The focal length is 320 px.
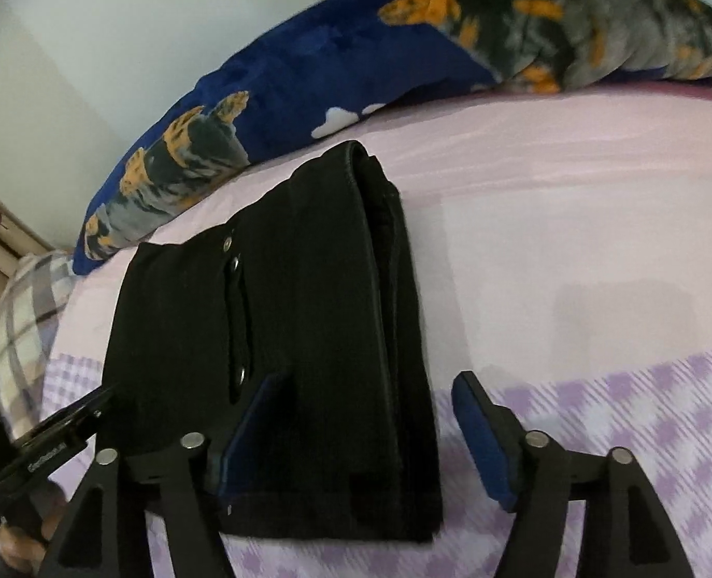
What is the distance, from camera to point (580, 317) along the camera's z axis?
0.411ft

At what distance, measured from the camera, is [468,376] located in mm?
105

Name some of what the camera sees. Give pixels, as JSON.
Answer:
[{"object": "plaid cloth", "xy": [24, 303]}]

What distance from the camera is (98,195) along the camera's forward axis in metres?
0.366

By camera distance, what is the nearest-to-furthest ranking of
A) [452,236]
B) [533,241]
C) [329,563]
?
[329,563] < [533,241] < [452,236]

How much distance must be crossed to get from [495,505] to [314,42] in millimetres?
325

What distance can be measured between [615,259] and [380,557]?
19.0 cm

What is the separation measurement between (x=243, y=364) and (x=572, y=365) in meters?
0.156

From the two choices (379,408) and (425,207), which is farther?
(425,207)

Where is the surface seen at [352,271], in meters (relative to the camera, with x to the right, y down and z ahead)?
(-0.001, -0.006, 0.117)

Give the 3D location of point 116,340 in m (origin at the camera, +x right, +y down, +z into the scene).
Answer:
(-0.208, 0.043, 0.218)

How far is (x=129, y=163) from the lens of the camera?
31.1 centimetres

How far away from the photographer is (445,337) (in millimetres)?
151

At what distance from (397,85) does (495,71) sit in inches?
3.34

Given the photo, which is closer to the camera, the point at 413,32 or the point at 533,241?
the point at 533,241

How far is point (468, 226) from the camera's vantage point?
17.7cm

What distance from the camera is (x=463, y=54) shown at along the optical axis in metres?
0.189

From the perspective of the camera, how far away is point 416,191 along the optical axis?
0.208m
